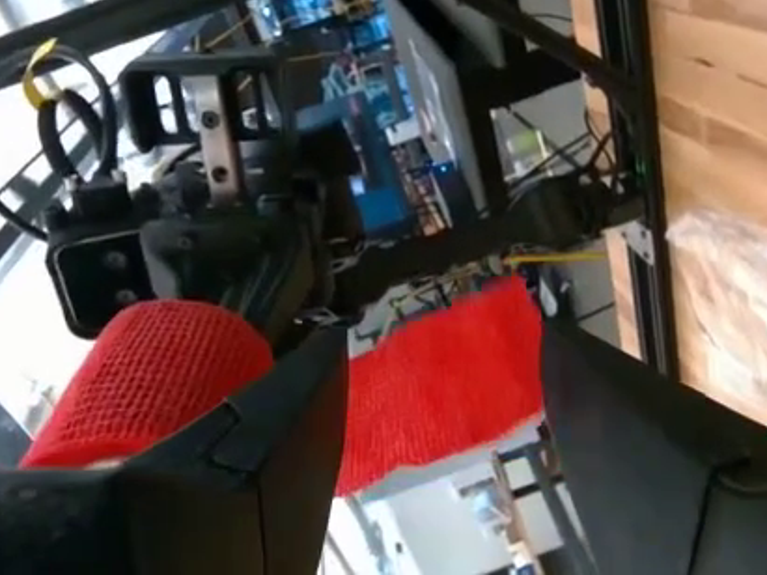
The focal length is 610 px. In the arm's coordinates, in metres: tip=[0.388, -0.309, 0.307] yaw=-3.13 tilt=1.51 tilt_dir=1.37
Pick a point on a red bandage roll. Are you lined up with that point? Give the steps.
Red bandage roll: at (140, 383)
Spot straight below the gripper: right of the image
Gap right in the image: about -0.005 m
Gap up in the image: about -0.022 m
Image right, in the arm's axes = (cos(yaw), sin(yaw)) = (cos(-3.13), sin(-3.13)) = (-1.000, -0.012)
Image up, in the arm's axes = (-sin(yaw), cos(yaw)) = (0.012, -1.000)
Move = gap right * image right + gap up * image up = -0.005 * (-1.000, -0.012) + (-0.022) * (0.012, -1.000) = (0.005, 0.022) m
New position = tip + move = (0.388, -0.309) + (0.005, 0.022) = (0.393, -0.287) m
Length of the move = sqrt(0.005^2 + 0.022^2) = 0.023 m
Lined up (within 0.02 m)? 0.023 >= 0.02, so no
